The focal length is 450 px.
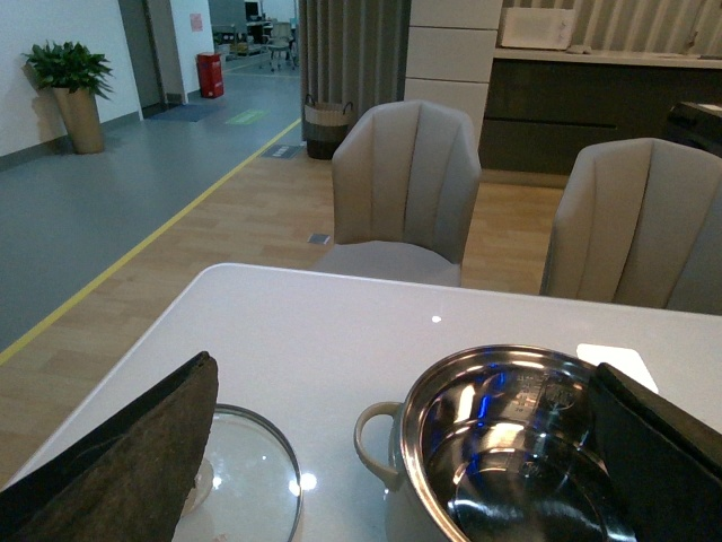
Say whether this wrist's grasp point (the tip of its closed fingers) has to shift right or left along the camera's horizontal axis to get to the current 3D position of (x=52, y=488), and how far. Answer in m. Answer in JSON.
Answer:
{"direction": "left", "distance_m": 0.051}

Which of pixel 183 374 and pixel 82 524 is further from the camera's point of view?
pixel 183 374

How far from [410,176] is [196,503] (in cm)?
124.2

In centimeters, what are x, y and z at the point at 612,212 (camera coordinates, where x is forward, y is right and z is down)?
(111.1, 62.7, -16.1)

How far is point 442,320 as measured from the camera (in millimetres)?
725

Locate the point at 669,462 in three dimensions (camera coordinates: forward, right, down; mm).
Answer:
(77, 53, 32)

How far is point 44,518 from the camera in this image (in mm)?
56

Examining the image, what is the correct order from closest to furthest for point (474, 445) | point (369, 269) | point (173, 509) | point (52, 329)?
1. point (173, 509)
2. point (474, 445)
3. point (369, 269)
4. point (52, 329)

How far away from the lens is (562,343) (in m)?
0.68

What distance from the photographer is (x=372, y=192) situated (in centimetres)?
153.0

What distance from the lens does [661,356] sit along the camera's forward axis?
659mm

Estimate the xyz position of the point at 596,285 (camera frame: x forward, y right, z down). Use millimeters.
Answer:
(1191, 629, 20)

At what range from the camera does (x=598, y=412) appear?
0.10m

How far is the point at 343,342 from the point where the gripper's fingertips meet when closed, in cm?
57.8

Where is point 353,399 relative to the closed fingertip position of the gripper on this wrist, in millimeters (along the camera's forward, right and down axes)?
(468, -16, 132)

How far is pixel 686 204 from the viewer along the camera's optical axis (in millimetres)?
1052

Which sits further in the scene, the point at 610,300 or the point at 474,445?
the point at 610,300

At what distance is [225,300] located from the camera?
764 millimetres

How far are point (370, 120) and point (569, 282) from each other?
0.77m

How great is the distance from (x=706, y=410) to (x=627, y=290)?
2.302 feet

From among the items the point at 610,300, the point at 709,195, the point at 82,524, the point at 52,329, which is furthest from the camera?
the point at 52,329

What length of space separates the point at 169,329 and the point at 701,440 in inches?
28.09

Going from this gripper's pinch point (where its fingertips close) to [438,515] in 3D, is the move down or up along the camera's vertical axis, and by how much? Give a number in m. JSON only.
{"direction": "down", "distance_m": 0.133}

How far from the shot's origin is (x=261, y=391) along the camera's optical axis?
0.58m

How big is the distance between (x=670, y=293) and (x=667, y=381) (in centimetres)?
65.6

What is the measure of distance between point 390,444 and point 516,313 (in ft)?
1.50
